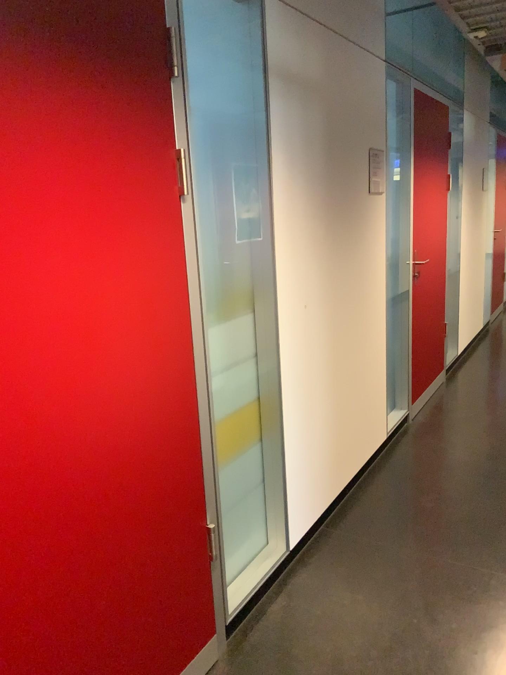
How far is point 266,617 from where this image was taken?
2025 mm

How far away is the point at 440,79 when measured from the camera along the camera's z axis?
374cm

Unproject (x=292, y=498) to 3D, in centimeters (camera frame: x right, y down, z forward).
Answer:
(17, 69, 231)

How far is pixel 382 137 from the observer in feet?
9.66

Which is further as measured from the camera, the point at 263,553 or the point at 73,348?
the point at 263,553

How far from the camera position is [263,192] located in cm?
200

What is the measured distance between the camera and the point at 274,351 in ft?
7.09

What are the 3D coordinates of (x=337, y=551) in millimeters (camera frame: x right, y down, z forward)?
(364, 941, 2387)

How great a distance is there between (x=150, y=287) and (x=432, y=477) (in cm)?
212

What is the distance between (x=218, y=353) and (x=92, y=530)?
0.78 meters

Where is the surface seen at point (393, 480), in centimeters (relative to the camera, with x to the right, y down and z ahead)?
(75, 80, 298)

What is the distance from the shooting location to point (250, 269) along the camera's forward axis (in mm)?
2057

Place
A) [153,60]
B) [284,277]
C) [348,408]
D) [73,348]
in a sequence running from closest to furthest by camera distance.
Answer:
1. [73,348]
2. [153,60]
3. [284,277]
4. [348,408]

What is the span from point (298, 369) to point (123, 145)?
1.18 metres

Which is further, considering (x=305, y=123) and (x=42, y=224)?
(x=305, y=123)

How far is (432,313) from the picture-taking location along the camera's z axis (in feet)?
13.0

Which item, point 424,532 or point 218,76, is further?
point 424,532

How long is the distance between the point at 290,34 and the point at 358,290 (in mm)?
1230

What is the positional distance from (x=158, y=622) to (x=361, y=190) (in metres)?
2.07

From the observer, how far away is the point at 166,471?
62.4 inches

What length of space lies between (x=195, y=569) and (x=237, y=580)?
0.38 meters

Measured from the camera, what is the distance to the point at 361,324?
2879 mm

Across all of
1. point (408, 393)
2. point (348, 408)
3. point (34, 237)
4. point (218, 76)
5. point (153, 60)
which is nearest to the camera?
point (34, 237)
